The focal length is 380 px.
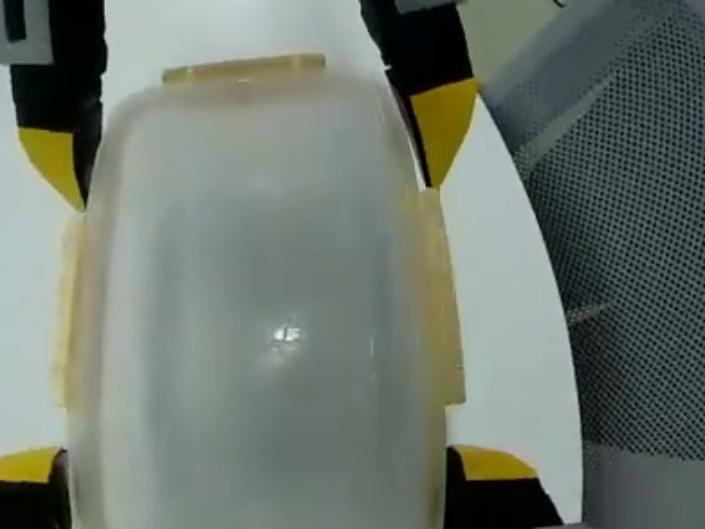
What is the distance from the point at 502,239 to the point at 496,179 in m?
0.036

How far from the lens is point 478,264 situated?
186mm

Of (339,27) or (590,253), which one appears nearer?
(590,253)

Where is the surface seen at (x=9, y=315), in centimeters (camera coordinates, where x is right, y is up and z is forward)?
(-18.8, -2.8, 14.8)

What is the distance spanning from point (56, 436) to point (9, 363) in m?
0.052

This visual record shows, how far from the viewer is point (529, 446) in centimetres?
16.0

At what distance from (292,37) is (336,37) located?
0.096ft

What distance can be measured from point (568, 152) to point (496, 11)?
1.860 m

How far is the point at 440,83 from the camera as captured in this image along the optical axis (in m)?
0.097

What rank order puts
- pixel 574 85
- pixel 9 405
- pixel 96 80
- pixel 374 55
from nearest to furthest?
pixel 96 80 < pixel 9 405 < pixel 574 85 < pixel 374 55

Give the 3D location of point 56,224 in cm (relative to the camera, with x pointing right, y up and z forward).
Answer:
(-16.5, 2.4, 16.8)

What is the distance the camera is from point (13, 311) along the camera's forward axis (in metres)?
0.149

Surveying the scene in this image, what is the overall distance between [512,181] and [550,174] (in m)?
0.037

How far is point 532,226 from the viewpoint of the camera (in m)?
0.197

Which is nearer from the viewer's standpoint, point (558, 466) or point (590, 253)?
point (558, 466)

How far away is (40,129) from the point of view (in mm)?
83

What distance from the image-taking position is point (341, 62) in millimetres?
221

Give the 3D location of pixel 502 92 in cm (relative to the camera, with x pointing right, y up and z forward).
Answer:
(10.3, 10.9, 21.9)

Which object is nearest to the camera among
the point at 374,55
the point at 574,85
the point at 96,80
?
the point at 96,80

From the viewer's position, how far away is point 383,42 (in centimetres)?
8.5

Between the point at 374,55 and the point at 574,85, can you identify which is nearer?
the point at 574,85

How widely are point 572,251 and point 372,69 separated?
0.549 feet

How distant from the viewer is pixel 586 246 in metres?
0.202
